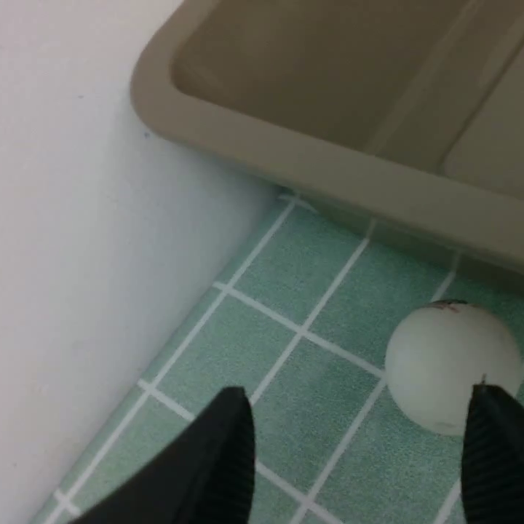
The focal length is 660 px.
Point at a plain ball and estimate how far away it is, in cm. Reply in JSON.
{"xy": [451, 351], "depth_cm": 18.8}
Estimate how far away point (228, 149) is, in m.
0.20
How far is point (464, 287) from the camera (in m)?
0.24
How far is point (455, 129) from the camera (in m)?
0.30
